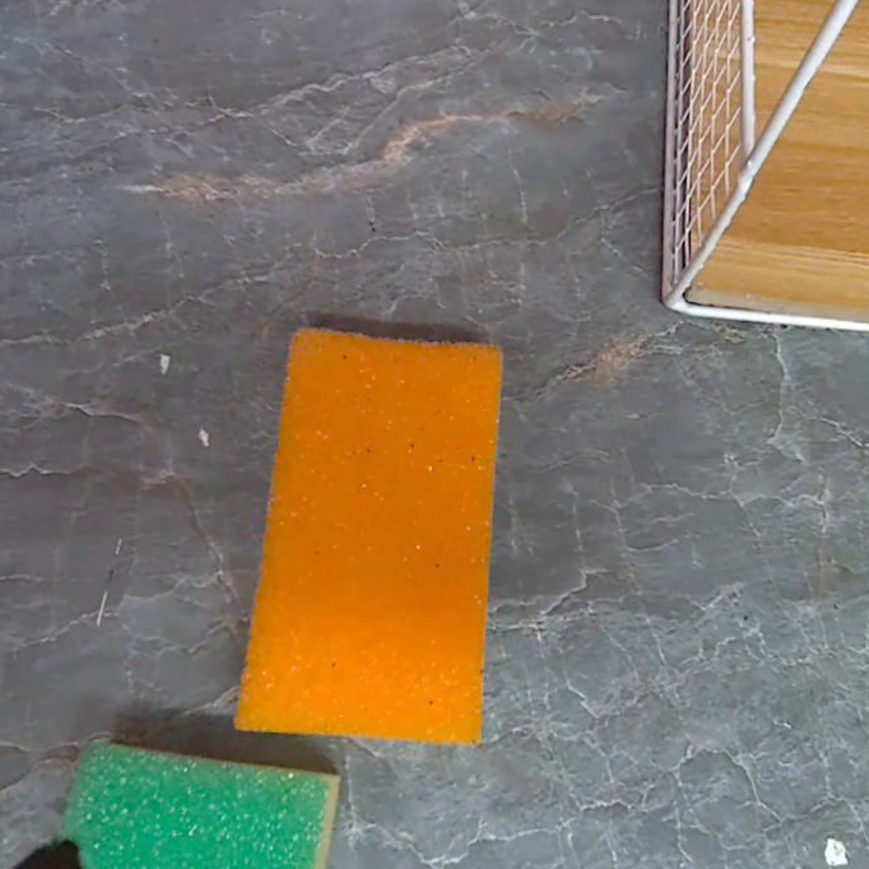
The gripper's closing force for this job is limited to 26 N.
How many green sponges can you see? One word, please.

One

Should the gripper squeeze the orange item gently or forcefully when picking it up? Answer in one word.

Gently

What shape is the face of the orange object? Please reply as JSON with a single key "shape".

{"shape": "rectangle"}

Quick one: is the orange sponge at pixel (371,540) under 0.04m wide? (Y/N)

N.

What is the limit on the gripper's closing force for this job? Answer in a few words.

26 N at most

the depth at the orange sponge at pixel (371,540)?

0.263m.

